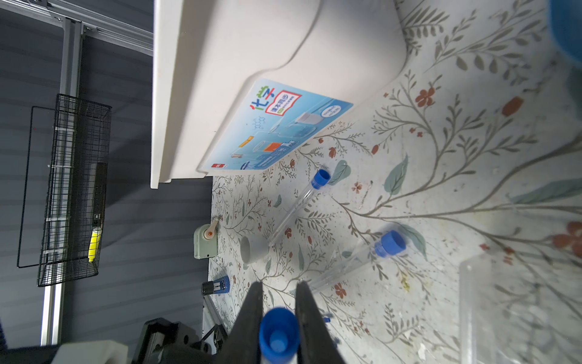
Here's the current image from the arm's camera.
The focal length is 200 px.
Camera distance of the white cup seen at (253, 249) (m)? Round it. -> 0.32 meters
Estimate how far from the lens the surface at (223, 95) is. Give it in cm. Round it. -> 14 centimeters
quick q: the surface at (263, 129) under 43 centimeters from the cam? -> yes
